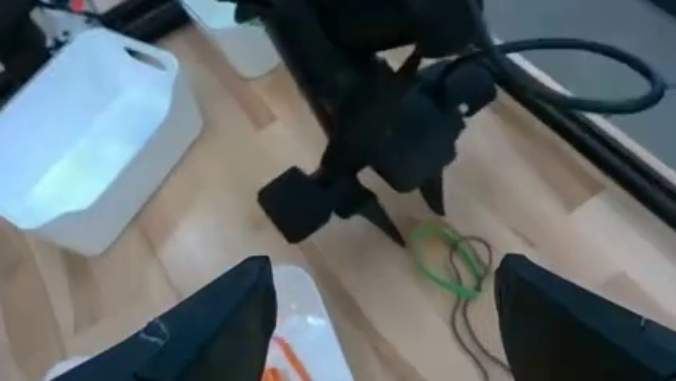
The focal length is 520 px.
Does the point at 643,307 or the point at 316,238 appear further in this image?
the point at 316,238

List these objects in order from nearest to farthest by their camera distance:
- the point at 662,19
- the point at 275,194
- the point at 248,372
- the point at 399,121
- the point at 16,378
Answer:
the point at 248,372
the point at 399,121
the point at 275,194
the point at 16,378
the point at 662,19

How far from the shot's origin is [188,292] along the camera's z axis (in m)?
0.440

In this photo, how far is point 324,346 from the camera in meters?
0.391

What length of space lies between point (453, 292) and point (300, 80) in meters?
0.199

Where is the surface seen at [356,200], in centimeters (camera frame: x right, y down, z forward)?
(1.3, 0.7, 36.1)

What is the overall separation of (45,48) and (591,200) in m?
0.570

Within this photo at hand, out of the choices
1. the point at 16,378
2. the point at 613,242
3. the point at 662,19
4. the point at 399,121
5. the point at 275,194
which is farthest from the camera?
the point at 662,19

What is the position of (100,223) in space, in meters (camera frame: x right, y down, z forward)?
(-0.208, 0.028, 0.453)

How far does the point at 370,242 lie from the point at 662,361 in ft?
1.215

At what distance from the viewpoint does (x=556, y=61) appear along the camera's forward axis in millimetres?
1531

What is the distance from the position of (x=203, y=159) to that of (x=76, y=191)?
13.2cm

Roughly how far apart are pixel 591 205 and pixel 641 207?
0.124ft

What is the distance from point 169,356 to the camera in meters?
0.064

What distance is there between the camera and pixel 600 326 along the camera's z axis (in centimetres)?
7.3

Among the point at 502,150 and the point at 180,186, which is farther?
the point at 180,186

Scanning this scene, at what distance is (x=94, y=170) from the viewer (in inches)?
20.62

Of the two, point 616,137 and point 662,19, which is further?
point 662,19

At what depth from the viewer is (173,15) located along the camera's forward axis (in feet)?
2.011

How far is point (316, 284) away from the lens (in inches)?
16.62

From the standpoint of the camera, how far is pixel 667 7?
157.0cm

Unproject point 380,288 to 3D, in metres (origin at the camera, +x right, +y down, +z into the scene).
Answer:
(0.033, 0.078, 0.411)

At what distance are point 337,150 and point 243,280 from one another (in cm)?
26.3
